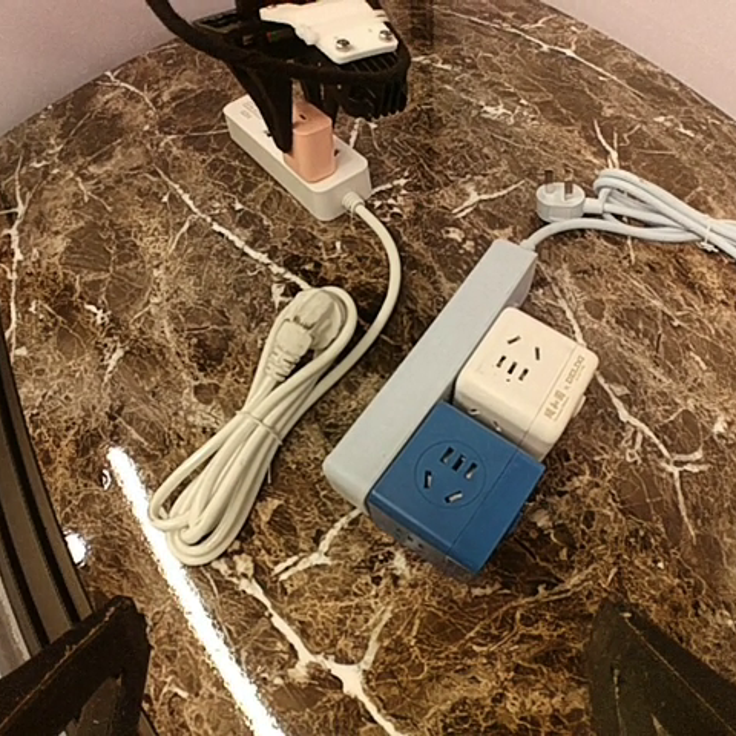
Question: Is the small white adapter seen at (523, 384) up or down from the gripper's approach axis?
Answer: Move down.

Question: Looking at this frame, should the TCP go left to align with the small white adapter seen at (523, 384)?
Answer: No.

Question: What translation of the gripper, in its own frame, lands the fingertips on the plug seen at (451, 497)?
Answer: The gripper should go 3.6 centimetres right, 5.8 centimetres down and 11.4 centimetres forward.

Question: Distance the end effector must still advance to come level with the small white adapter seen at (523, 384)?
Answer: 15.5 centimetres in the pointing direction.

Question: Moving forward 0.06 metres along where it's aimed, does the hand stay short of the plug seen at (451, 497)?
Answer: Yes.

